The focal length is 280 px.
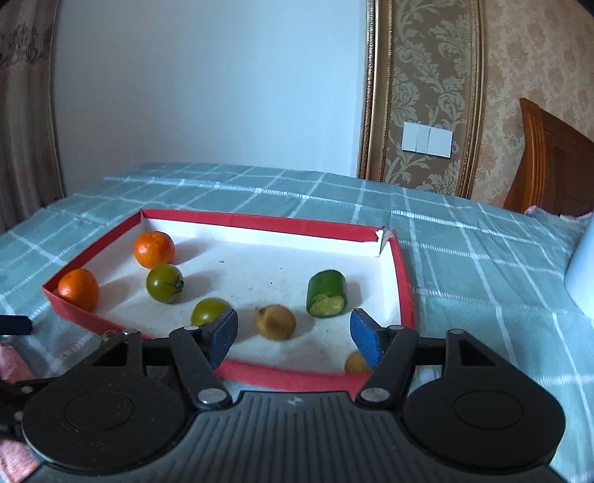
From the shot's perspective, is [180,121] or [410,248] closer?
[410,248]

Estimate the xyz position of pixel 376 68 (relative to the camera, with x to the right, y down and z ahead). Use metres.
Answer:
(0.230, -0.504, 0.641)

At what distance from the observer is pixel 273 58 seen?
72.3 cm

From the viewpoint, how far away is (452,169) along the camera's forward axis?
0.780 meters

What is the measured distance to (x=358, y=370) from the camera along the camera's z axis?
6.07 inches

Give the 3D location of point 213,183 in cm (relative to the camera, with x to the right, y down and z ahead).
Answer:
(-16.2, -12.8, 52.6)

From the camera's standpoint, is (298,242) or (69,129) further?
(69,129)

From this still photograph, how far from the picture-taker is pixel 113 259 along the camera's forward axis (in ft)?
0.917

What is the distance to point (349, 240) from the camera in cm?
30.5

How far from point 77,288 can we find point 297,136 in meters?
0.792

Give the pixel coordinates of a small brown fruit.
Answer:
(275,321)

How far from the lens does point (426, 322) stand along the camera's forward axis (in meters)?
0.221

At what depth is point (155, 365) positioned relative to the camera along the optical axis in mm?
79

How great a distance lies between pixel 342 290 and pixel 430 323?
0.294 feet

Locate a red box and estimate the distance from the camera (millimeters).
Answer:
[407,290], 206 millimeters

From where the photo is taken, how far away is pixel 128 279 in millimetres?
252

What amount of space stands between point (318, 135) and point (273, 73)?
254 millimetres

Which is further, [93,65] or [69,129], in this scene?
[69,129]

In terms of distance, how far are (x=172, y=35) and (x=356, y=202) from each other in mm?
861
